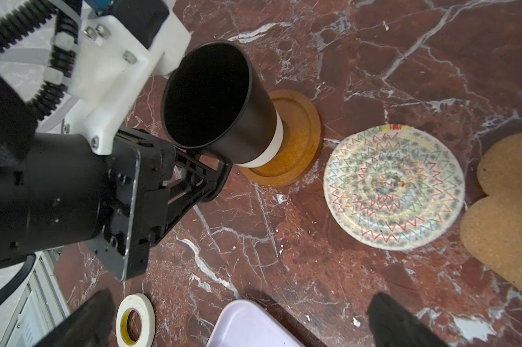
| the black cup lateral displacement from the fingertips | right: 0.5cm |
| sensor-to-black cup distance | 19.7cm |
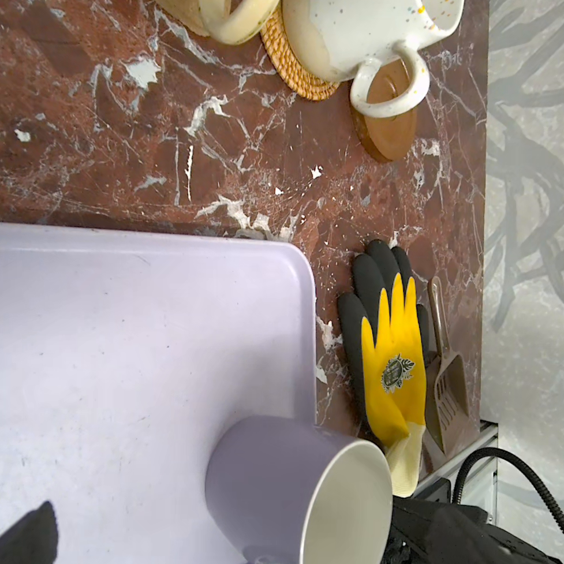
| the golden rattan coaster at x=314, y=88 lateral displacement from the fingertips | right: 6.3cm |
| sensor-to-rounded beige glazed mug at x=361, y=16 distance | 24.0cm |
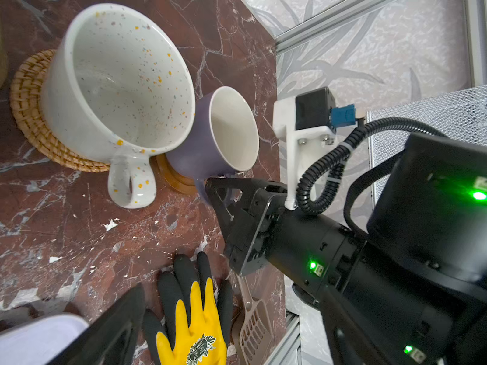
| the golden rattan coaster at x=26, y=82 lateral displacement from the fingertips | left: 16.3cm |
| sensor-to-golden rattan coaster at x=26, y=82 distance | 16.5cm |
